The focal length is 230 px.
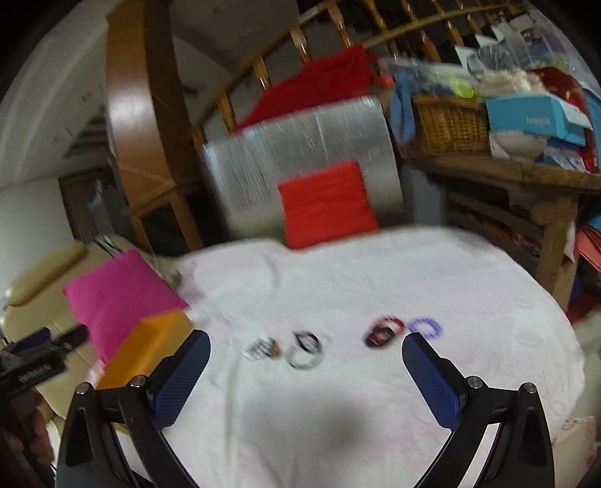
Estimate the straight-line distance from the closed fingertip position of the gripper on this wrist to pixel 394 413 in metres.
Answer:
0.226

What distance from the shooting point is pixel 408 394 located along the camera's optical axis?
10.17 inches

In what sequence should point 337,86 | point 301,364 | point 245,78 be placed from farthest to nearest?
point 245,78
point 337,86
point 301,364

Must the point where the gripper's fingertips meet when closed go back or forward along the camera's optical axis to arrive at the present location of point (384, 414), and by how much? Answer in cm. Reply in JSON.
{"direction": "forward", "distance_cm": 11.5}

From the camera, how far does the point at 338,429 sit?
0.246 meters

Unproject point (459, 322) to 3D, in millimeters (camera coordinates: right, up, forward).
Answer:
(276, -101, 334)

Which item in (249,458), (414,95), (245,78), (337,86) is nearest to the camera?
(249,458)

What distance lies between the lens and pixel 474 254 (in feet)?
1.631

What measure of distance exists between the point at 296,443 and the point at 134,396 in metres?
0.274

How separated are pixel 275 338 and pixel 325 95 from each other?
1.087m

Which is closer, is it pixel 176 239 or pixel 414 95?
pixel 414 95

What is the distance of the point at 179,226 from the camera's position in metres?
1.064

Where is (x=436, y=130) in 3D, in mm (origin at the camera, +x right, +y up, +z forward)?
(442, 453, 584)

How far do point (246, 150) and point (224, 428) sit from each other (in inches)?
45.75

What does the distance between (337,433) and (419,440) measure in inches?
4.26

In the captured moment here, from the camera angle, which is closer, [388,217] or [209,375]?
[209,375]

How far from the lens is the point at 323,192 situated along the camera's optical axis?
102.9cm

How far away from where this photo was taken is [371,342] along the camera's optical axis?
0.366 m

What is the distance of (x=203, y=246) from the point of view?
1.143 metres

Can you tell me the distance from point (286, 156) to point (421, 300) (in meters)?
0.950

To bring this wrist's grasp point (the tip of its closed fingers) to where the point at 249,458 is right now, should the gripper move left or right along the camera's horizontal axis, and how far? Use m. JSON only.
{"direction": "left", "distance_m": 0.078}

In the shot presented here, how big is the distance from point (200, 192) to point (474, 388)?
1360 millimetres

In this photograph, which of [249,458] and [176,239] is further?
[176,239]

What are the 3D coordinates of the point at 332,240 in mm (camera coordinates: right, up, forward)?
(116, 102, 956)

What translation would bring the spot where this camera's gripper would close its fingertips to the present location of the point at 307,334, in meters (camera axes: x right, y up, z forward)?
(0.005, -0.098, 0.307)

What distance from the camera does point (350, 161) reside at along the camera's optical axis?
104.3 cm

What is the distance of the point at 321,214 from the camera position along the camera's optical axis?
39.03 inches
